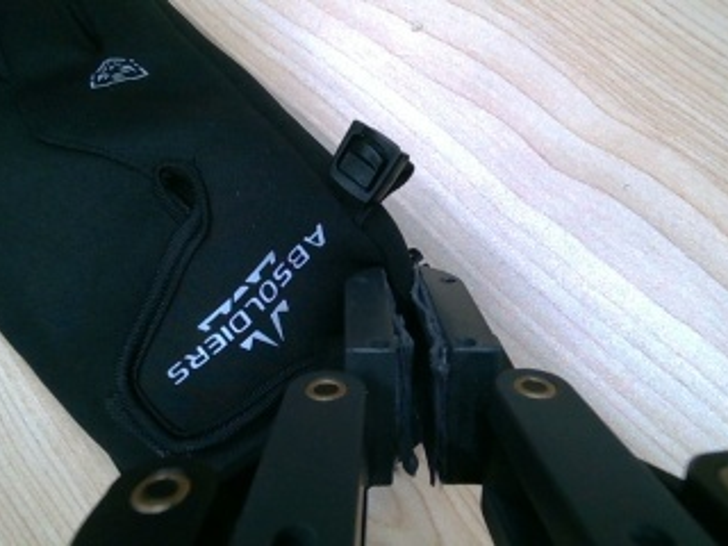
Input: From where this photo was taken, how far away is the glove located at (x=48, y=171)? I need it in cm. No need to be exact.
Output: 14 centimeters or so.
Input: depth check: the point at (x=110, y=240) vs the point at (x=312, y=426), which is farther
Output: The point at (x=110, y=240) is the more distant one.
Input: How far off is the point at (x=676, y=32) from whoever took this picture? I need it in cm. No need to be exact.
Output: 17 centimeters.
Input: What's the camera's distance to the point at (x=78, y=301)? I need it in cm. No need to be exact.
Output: Close to 14 centimeters.
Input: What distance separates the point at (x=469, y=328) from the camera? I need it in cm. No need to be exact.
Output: Approximately 8 centimeters.
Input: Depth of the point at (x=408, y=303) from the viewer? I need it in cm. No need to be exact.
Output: Depth: 10 centimeters.
